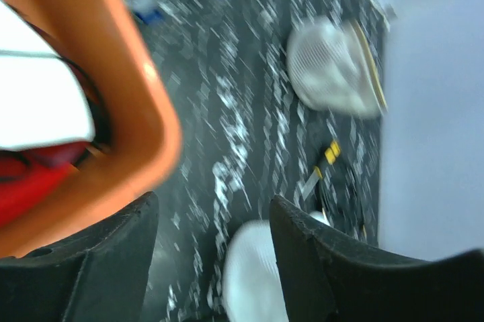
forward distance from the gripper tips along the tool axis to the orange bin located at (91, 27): 17.5 cm
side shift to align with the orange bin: left by 11.0 cm
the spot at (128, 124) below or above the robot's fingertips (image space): above
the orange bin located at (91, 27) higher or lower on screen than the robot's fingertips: higher
